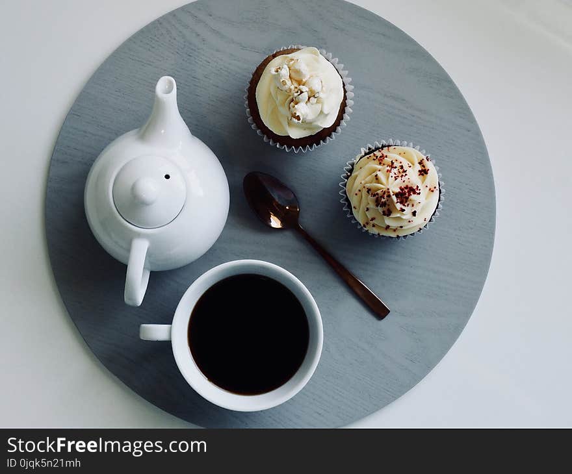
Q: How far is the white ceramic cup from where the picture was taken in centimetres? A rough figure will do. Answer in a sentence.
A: Judging by eye, the white ceramic cup is 57 cm from the camera.
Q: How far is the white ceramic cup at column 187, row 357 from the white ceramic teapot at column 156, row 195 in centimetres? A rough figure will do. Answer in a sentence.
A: Between the white ceramic cup at column 187, row 357 and the white ceramic teapot at column 156, row 195, the distance is 12 cm.
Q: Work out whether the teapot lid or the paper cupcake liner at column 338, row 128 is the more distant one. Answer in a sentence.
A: Out of the teapot lid and the paper cupcake liner at column 338, row 128, the one further from the camera is the paper cupcake liner.
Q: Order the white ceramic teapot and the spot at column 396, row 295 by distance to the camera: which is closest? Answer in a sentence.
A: Comparing the white ceramic teapot with the spot at column 396, row 295, the nearer to the camera is the white ceramic teapot.
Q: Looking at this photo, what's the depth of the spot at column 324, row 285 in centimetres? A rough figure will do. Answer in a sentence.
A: The spot at column 324, row 285 has a depth from the camera of 62 cm.
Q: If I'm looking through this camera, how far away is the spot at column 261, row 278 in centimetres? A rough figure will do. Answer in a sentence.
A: In this image, the depth of the spot at column 261, row 278 is roughly 58 cm.
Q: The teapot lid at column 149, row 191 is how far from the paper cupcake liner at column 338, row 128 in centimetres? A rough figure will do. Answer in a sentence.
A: In the real scene, the paper cupcake liner at column 338, row 128 and the teapot lid at column 149, row 191 are separated by 16 cm, point to point.
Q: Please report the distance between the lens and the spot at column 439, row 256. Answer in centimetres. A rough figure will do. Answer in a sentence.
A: In this image, the depth of the spot at column 439, row 256 is roughly 62 cm.
